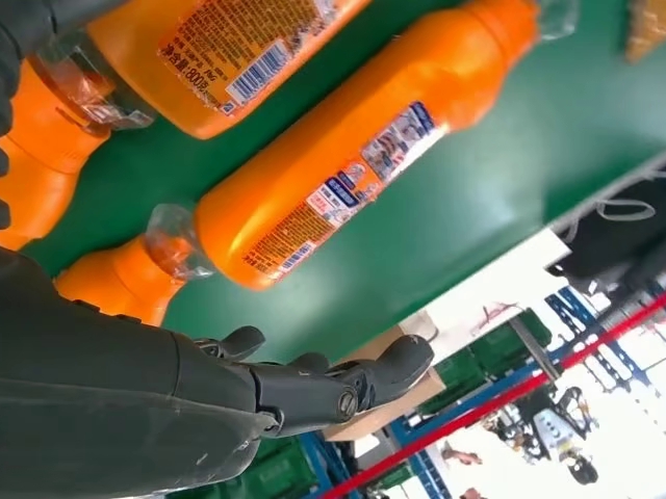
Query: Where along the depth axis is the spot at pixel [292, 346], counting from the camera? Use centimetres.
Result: about 69.1 cm
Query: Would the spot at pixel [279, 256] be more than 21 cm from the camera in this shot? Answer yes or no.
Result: yes
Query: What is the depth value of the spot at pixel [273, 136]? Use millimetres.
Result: about 341 mm
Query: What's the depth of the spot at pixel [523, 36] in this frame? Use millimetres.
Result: about 330 mm
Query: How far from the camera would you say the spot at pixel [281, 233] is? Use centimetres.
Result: about 33.1 cm
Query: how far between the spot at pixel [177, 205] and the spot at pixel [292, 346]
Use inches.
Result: about 15.8 in
